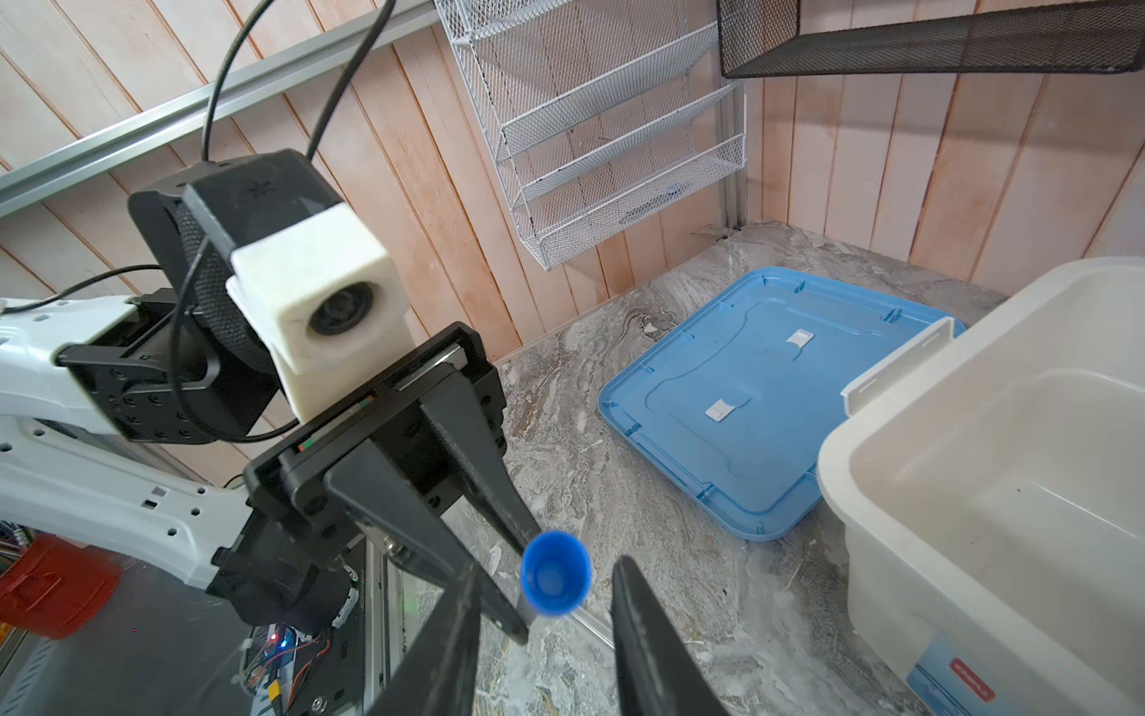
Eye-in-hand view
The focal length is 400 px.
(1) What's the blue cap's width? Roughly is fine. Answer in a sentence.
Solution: I'd put it at 16 mm.
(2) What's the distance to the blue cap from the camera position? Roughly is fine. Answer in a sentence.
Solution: Its depth is about 88 mm.
